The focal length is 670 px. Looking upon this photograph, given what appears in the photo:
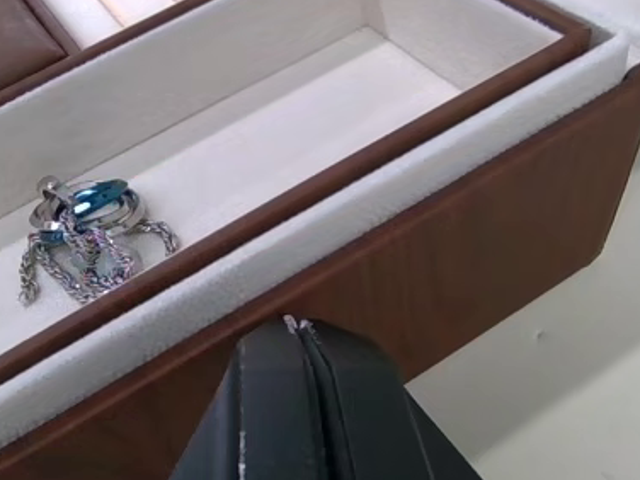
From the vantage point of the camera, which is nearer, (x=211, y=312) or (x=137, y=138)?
(x=211, y=312)

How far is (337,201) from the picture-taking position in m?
0.101

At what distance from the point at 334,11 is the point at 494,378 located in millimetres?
93

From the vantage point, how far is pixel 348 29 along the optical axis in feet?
0.561

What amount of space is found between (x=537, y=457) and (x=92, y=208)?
102 millimetres

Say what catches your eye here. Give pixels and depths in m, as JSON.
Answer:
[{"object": "blue stone", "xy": [101, 194], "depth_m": 0.139}]

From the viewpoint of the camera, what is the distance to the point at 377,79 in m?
0.163

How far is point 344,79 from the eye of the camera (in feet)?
0.536

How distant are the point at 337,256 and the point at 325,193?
0.010 metres

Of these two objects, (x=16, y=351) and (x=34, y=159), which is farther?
(x=34, y=159)

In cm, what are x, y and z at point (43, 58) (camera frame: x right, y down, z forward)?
(-5.9, -3.9, 13.8)

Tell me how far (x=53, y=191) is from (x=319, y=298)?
72 millimetres

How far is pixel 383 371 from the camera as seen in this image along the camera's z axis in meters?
0.085

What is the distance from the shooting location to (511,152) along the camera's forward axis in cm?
11.4

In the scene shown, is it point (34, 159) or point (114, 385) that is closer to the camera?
point (114, 385)

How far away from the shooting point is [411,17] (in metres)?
0.159

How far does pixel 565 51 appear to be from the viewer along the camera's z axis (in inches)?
4.62

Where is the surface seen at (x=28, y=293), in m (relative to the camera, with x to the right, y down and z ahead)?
(-0.061, 0.011, 0.133)
